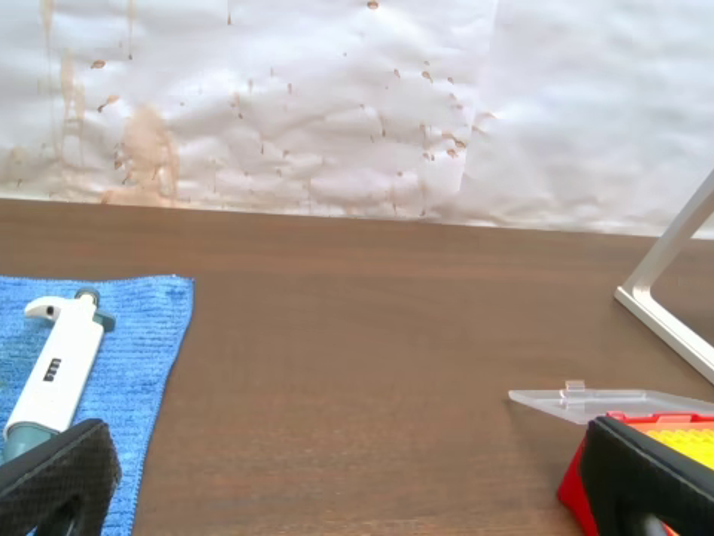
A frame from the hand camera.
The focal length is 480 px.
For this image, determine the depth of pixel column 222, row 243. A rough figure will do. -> 0.53 metres
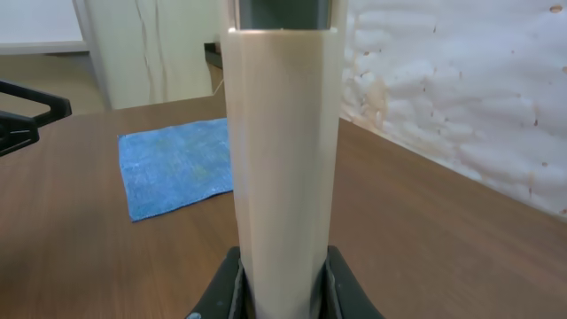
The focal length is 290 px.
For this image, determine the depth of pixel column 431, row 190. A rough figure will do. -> 0.44 metres
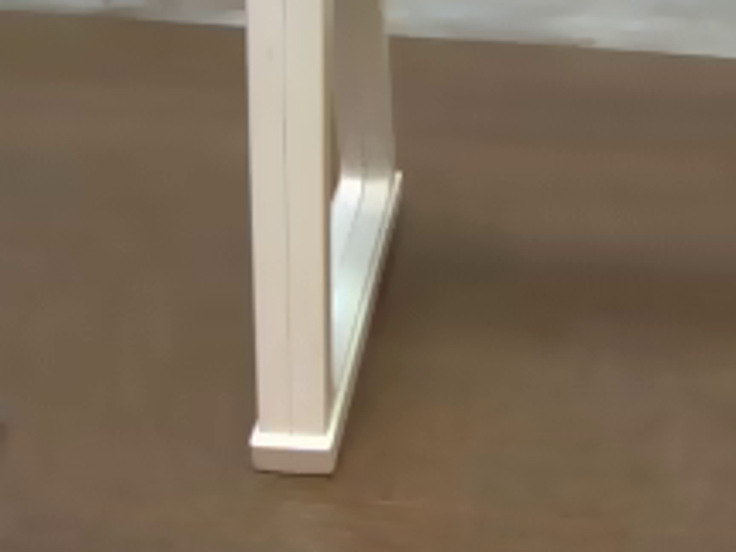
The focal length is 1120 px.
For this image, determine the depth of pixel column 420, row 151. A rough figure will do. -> 0.52 metres
